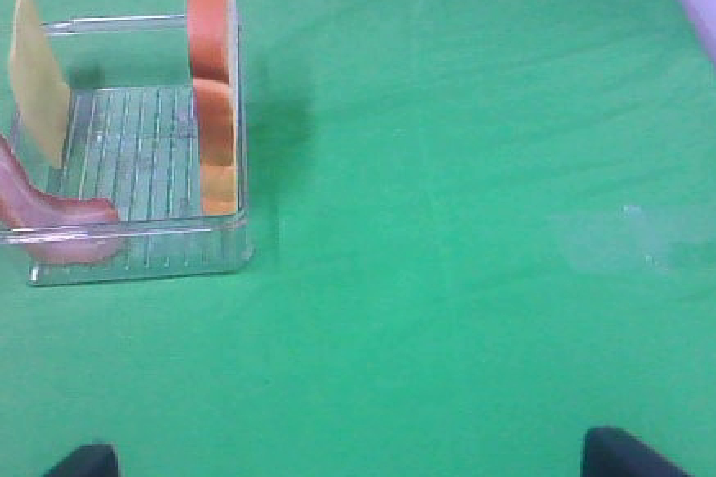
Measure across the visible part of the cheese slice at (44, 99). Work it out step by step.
Physical span ≈ 9.4 cm
Endpoints: (15, 4), (62, 158)
Span in the image = sqrt((62 - 15)^2 + (158 - 4)^2) = 161 px
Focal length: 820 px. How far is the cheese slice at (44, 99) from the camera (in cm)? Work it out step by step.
Depth = focal length * physical span / span in the image = 820 * 9.4 / 161 = 47.9 cm
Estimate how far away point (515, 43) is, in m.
0.605
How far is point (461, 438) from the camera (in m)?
0.397
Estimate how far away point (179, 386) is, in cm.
41.5
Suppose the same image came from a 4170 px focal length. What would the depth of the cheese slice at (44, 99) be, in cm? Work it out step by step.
Depth = focal length * physical span / span in the image = 4170 * 9.4 / 161 = 243.5 cm
